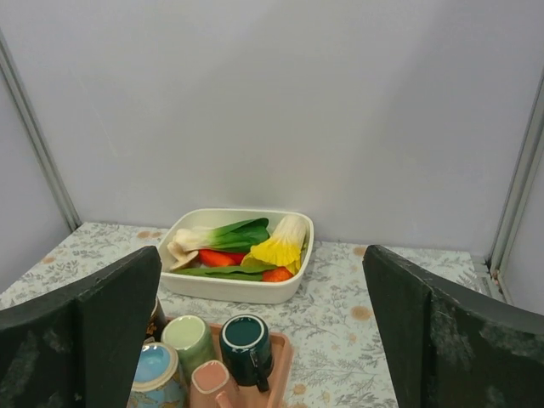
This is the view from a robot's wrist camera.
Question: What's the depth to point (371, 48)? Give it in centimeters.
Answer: 71.5 cm

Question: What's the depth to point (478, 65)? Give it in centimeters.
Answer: 68.9 cm

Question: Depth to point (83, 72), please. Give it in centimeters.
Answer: 88.3 cm

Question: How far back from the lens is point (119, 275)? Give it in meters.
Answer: 0.107 m

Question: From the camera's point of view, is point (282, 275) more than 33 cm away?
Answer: yes

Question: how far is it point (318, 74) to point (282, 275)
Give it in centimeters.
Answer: 42.3 cm

